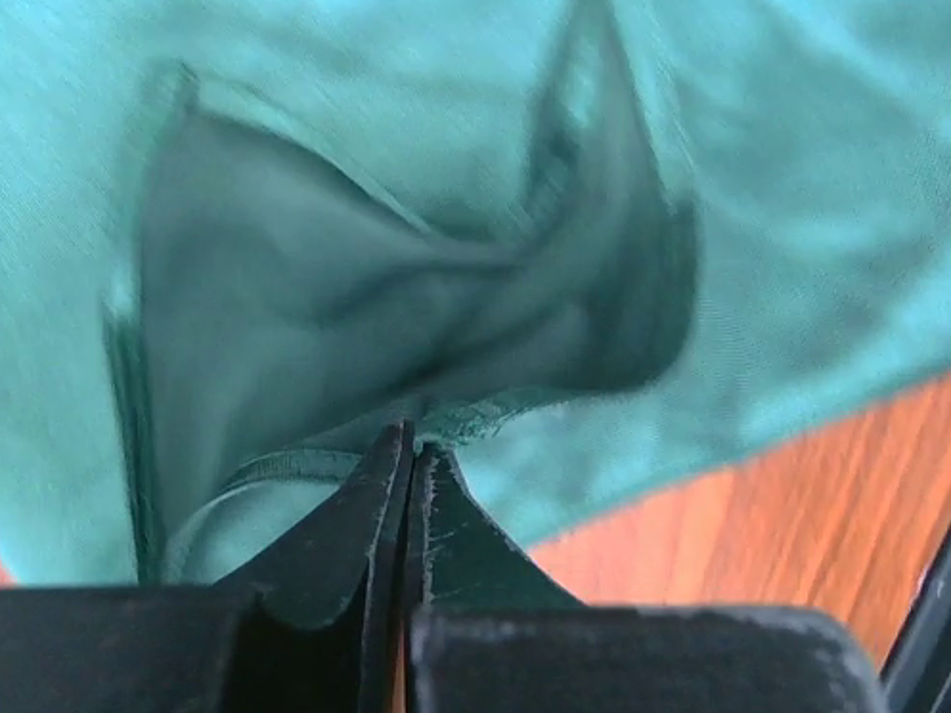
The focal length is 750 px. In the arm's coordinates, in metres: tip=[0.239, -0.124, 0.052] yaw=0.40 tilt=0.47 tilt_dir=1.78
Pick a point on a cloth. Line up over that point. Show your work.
Cloth: pixel (613, 167)
Where the gripper would land: (407, 358)
Gap right in the picture ≈ 0.049 m
Gap up in the picture ≈ 0.047 m
Picture right, in the arm's axes = (cos(yaw), sin(yaw)) = (cos(0.40), sin(0.40)) = (0.921, 0.389)
Picture up, in the arm's axes = (-sin(yaw), cos(yaw)) = (-0.389, 0.921)
Move = gap right × picture right + gap up × picture up = 0.049 × (0.921, 0.389) + 0.047 × (-0.389, 0.921) = (0.027, 0.062) m
Target = tip + move = (0.239, -0.124) + (0.027, 0.062) = (0.266, -0.062) m
Length of the move = √(0.027² + 0.062²) = 0.068 m
Lined up to begin with (within 0.02 m)? 0.068 ≥ 0.02, so no
